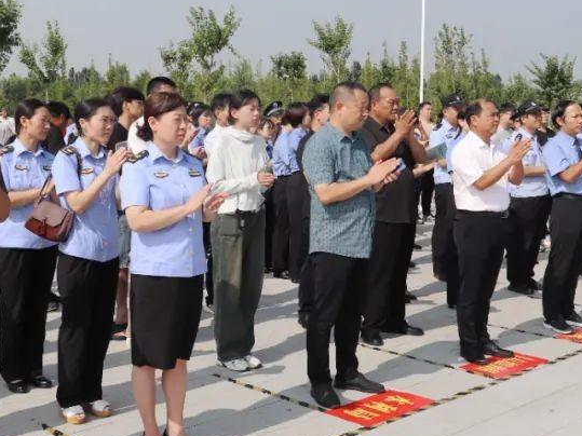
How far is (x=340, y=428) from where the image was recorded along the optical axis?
434 cm

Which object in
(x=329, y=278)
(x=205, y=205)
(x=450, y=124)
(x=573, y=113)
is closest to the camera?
(x=205, y=205)

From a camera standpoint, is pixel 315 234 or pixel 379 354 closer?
pixel 315 234

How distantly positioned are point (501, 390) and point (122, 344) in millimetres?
2652

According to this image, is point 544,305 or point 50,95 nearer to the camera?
point 544,305

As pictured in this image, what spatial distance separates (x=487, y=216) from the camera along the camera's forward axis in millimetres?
5429

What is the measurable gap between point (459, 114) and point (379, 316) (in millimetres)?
3776

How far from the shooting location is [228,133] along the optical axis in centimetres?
534

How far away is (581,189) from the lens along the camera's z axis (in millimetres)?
6498

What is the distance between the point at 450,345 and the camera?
6116 mm

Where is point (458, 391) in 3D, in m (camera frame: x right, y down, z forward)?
(1.01, 1.05, 5.05)

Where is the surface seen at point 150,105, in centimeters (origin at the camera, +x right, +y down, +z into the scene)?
(-67, -54, 373)

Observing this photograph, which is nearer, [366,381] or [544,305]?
[366,381]

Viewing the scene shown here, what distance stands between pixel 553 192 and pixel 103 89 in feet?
78.9

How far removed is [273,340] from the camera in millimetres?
6112

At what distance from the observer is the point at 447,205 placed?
27.3ft

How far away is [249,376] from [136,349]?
5.33 ft

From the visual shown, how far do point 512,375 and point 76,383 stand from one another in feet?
9.32

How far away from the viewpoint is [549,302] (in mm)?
6662

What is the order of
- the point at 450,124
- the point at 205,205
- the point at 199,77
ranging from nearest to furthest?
the point at 205,205 < the point at 450,124 < the point at 199,77

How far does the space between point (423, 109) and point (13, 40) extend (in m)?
14.8

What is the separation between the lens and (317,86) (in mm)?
26979

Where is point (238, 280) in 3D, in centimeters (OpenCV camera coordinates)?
(-36, 42, 534)
